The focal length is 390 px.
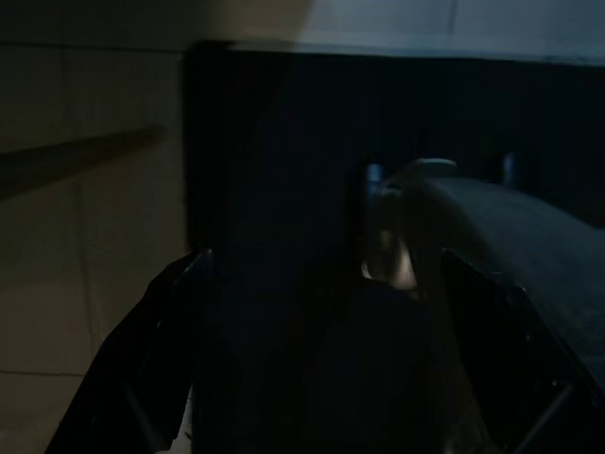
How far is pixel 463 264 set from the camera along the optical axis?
101mm

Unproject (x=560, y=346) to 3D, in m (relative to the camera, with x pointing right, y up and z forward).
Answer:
(0.048, -0.023, 0.072)

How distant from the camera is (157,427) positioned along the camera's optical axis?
2.91 inches

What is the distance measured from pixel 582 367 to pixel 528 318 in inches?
0.47

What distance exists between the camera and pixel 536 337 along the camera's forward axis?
0.074 metres

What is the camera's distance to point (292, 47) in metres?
0.538

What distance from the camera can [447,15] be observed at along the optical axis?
1.752ft

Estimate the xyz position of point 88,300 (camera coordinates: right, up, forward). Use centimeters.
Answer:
(-36.1, -12.3, 63.3)

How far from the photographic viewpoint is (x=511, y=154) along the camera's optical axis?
21.76 inches

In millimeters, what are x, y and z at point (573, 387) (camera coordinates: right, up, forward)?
(46, -28, 66)

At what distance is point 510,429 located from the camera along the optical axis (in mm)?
77

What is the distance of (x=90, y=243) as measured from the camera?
23.40 inches

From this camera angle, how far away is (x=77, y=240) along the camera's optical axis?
1.947ft
